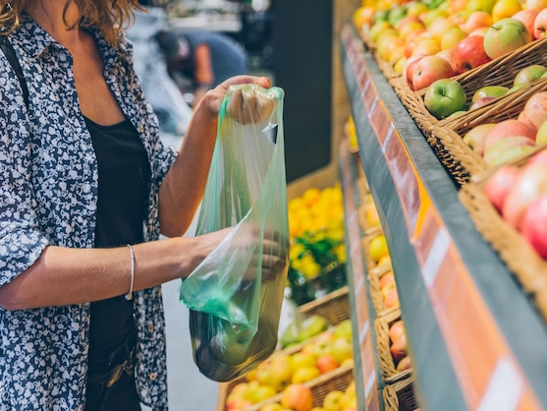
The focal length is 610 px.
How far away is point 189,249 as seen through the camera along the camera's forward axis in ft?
4.14

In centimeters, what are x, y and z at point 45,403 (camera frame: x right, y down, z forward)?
(-47, 41, 126)

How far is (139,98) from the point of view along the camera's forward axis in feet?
5.25

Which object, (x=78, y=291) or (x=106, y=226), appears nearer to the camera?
(x=78, y=291)

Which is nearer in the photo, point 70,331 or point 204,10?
point 70,331

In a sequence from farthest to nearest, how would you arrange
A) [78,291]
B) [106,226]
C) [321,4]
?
1. [321,4]
2. [106,226]
3. [78,291]

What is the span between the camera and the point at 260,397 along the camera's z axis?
2.15 meters

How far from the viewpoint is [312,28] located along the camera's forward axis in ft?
13.2

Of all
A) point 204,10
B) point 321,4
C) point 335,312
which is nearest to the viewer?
point 335,312

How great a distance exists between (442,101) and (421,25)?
1.03 meters

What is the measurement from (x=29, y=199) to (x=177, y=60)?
633 centimetres

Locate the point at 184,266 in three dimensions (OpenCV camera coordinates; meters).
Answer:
(-0.18, 0.13, 1.25)

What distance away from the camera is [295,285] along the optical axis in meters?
2.91

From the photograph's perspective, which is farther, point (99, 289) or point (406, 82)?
point (406, 82)

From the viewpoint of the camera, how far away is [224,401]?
2158 mm

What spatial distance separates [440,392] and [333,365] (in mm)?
1707

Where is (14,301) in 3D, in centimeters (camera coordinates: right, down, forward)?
(-48, 18, 113)

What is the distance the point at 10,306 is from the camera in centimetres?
114

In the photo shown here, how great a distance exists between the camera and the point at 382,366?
140 cm

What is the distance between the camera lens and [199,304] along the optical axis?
133 centimetres

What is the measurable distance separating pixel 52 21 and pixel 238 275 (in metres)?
0.67

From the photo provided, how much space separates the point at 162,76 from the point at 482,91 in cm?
653

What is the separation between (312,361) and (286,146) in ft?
7.33
